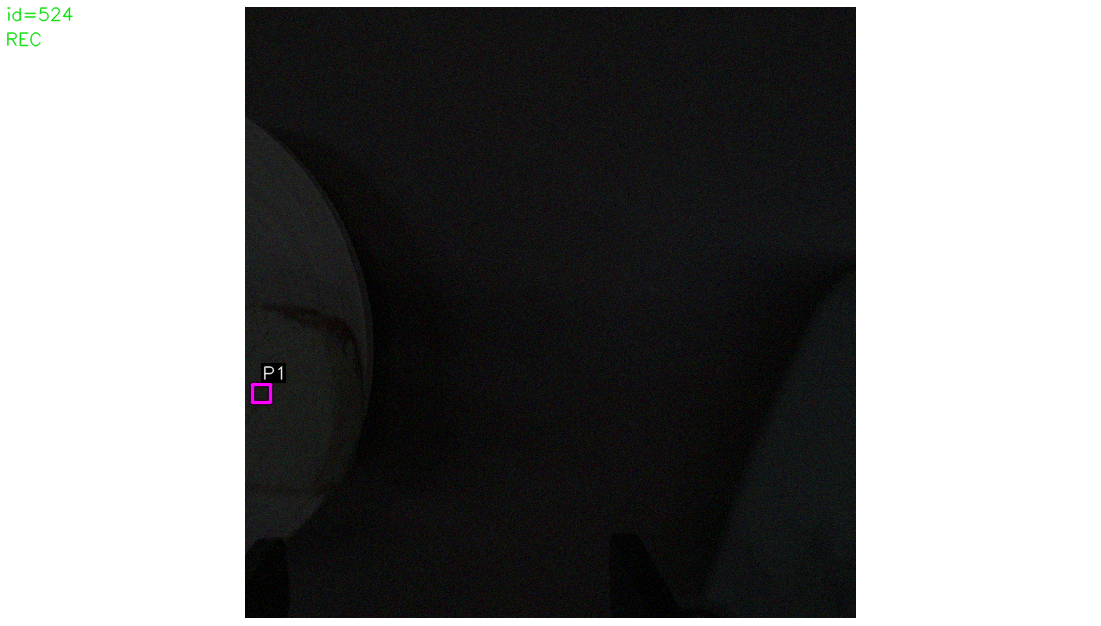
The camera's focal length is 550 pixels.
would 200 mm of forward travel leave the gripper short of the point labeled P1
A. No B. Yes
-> A. No
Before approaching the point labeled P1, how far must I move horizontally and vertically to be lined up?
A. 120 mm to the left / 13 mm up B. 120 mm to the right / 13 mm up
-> A. 120 mm to the left / 13 mm up
